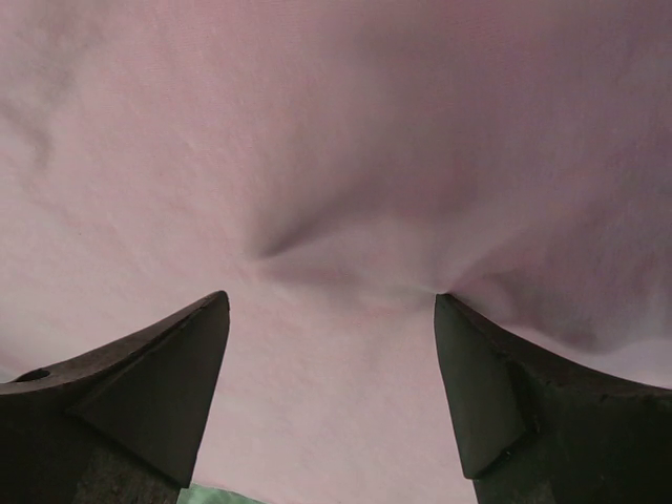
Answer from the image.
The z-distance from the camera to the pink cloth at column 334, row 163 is 5.0 inches.
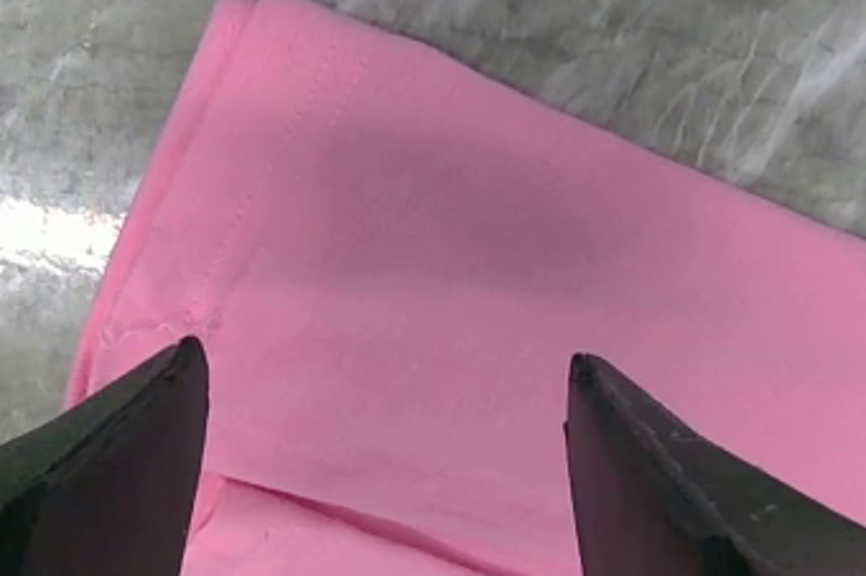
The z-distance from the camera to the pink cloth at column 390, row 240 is 8.3 inches.
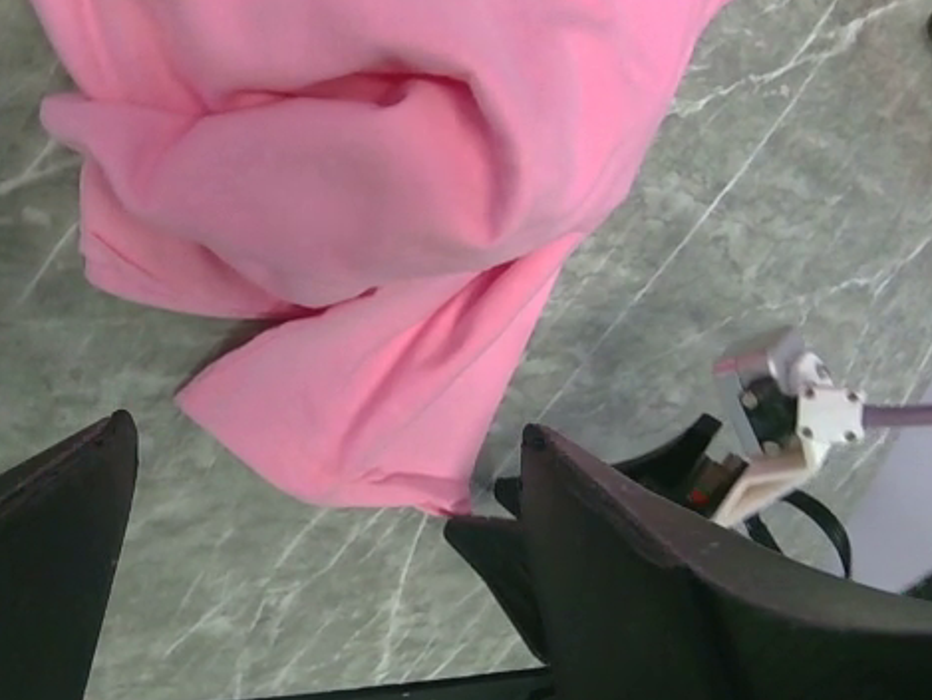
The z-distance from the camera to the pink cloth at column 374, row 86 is 7.9 inches.
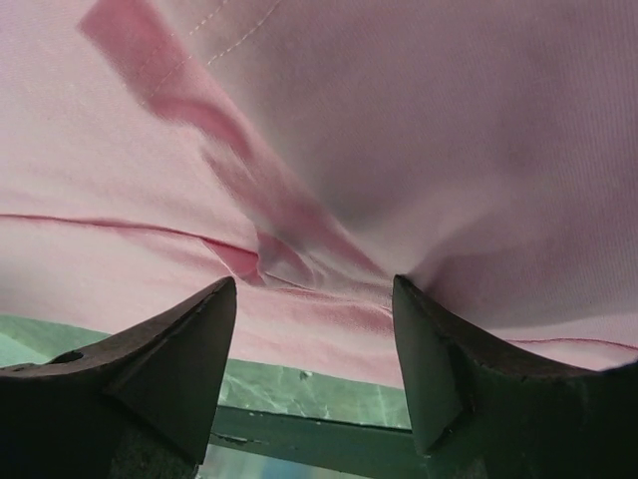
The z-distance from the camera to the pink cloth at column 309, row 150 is 4.5 inches.
